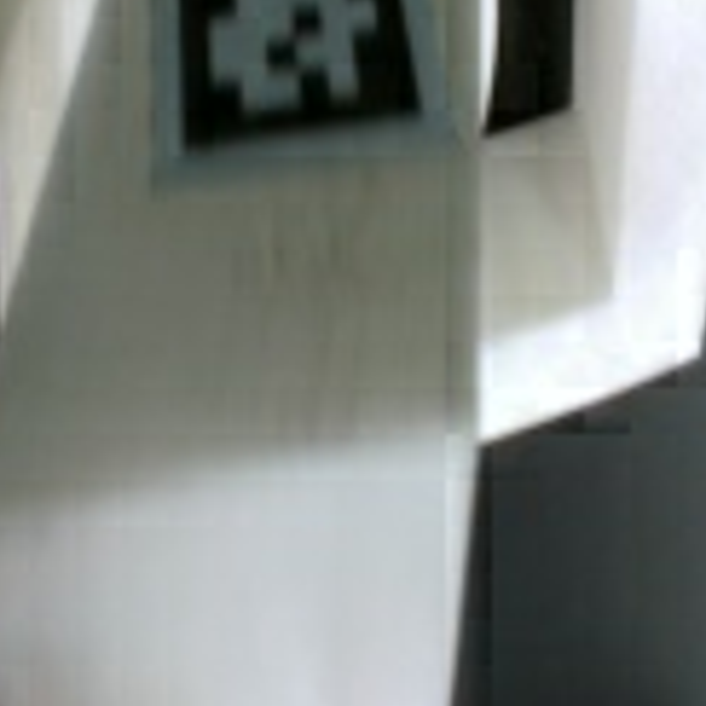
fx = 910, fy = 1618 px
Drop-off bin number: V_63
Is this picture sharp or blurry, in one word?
Blurry
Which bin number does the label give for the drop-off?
The label gives drop-off bin number V_63.
Taking depth into account, what's the distance between the surface at (500, 83) and the spot at (286, 240)? No need to be exact. Answer in a sentence.
The surface at (500, 83) and the spot at (286, 240) sit about 13 cm from each other.
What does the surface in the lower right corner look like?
It is a plain, dark grey surface.
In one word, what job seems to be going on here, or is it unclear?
Unclear
